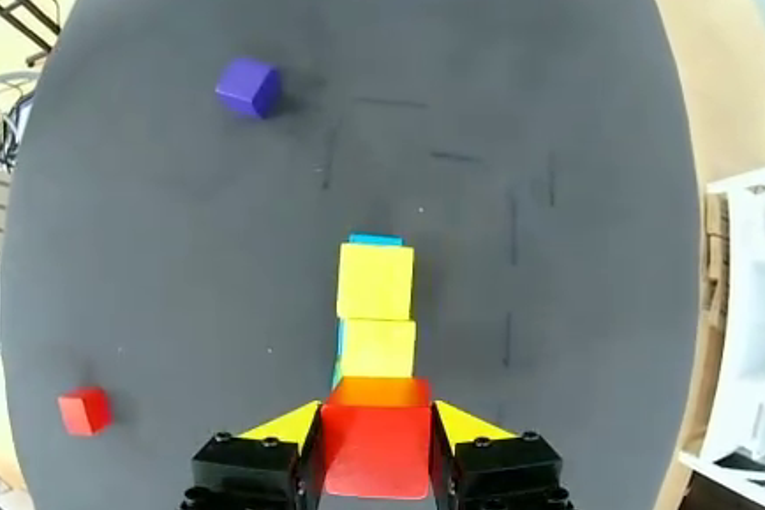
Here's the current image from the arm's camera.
I'm wondering whether the yellow cube located at (376, 274) is less wide than 6 cm.
[a] No
[b] Yes
b

Looking at this photo, what's the depth of the purple cube located at (247, 89)?
[a] 139.2 cm
[b] 73.7 cm
[c] 20.7 cm
[d] 39.0 cm
c

the red cube located at (87, 412) or the yellow cube located at (376, 274) nearer to camera
[a] the red cube
[b] the yellow cube
b

